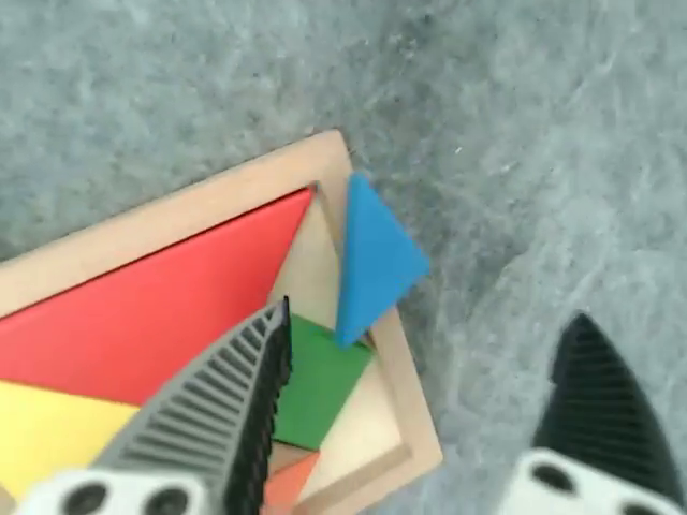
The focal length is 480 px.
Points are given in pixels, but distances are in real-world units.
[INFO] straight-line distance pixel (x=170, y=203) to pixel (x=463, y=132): 0.089 m
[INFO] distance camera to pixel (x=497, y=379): 0.187 m
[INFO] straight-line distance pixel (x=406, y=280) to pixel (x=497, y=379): 0.077 m
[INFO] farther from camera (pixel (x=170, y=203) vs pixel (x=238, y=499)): pixel (x=170, y=203)
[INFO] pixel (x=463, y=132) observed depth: 0.149 m
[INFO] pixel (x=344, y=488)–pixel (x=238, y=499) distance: 0.099 m
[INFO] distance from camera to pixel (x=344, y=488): 0.165 m
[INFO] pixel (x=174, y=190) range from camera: 0.123 m
